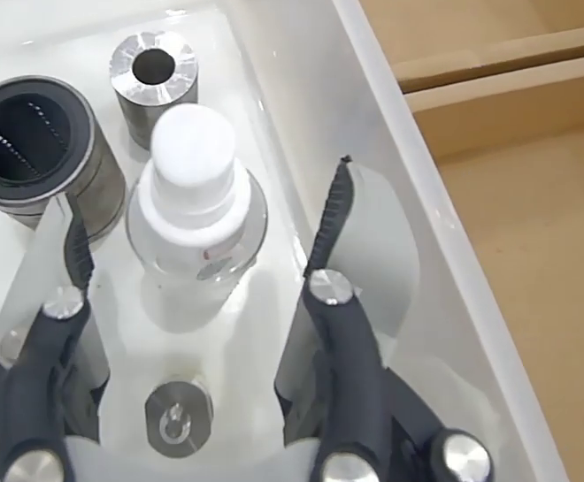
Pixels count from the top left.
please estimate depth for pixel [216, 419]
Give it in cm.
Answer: About 19.1 centimeters
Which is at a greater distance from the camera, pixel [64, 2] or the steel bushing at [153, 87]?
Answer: Pixel [64, 2]
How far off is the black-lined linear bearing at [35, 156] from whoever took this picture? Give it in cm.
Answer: About 17.0 centimeters
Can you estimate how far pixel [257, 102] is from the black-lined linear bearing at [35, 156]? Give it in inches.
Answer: About 4.6 inches
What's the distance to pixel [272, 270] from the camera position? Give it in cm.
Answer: About 20.8 centimeters
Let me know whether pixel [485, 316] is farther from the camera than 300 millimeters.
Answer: No
